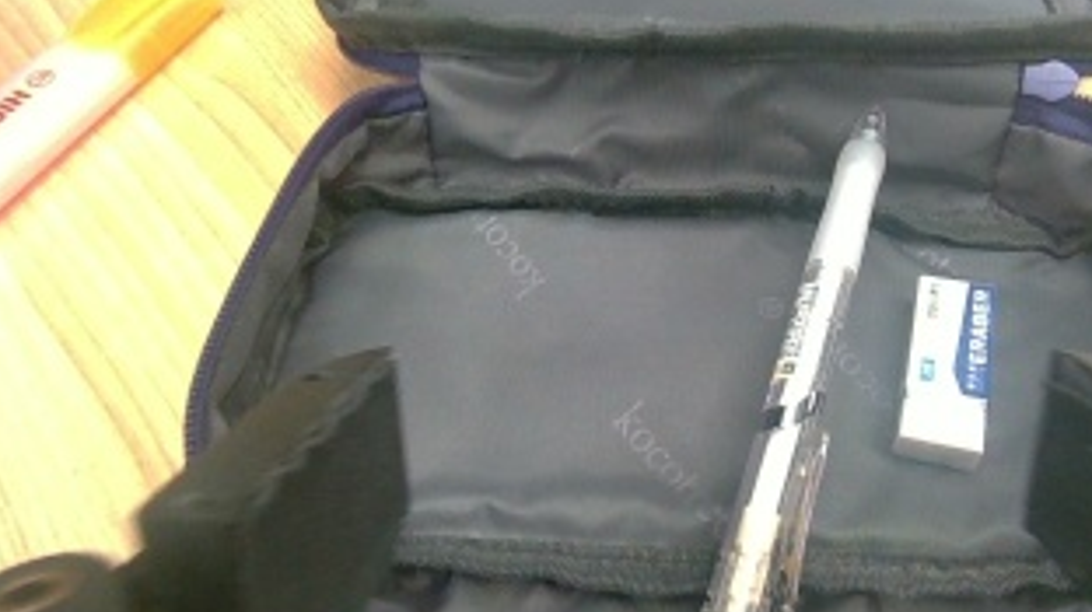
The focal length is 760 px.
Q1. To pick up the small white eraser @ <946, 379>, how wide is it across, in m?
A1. 0.017 m

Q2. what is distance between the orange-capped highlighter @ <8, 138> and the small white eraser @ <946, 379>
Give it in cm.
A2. 25.0 cm

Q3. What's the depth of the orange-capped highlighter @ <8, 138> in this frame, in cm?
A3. 20.4 cm

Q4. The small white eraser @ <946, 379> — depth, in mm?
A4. 165 mm

